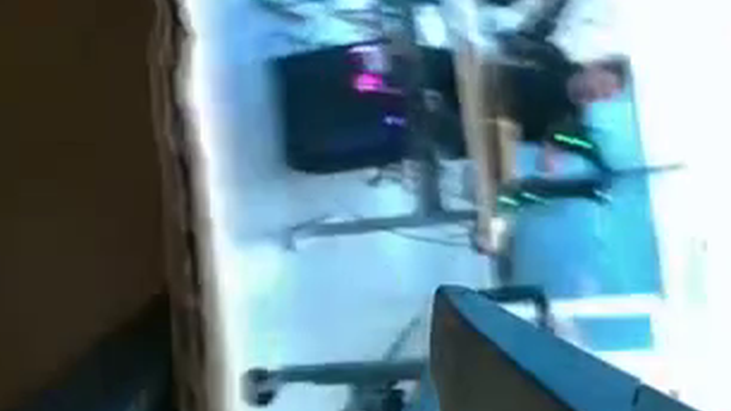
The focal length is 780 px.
- Estimate the distance between the camera and the spot at 302,235. I need it in centimeters. No need to be exact.
- 333 cm.
- What is the distance between the camera and the spot at 476,405? I need it in centimeters. No need to be exact.
- 9 cm.
- Now find how far the spot at 476,405 is from the spot at 247,194. I need it in centimeters. No need to be exact.
- 280 cm.
- what depth is the spot at 416,103 at
I need it in centimeters. No need to be exact.
- 328 cm.
- Which one is closer up, the spot at 247,194 or the spot at 424,106?
- The spot at 247,194.
- Depth estimate for the spot at 268,101, please. I need it in centimeters. No need to be exact.
- 316 cm.
